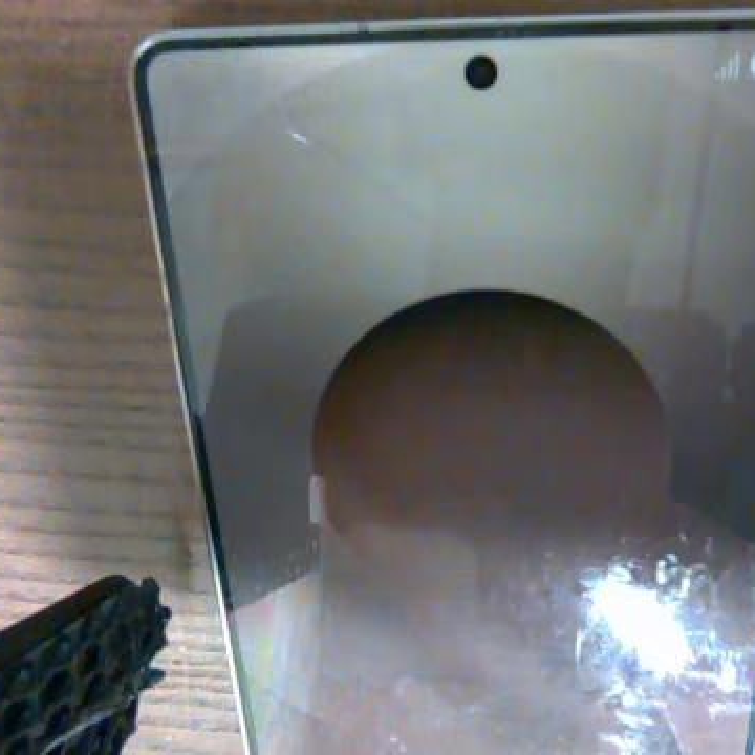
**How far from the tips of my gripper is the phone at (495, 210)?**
Right now, the phone at (495, 210) is 5.6 cm from the gripper tips.

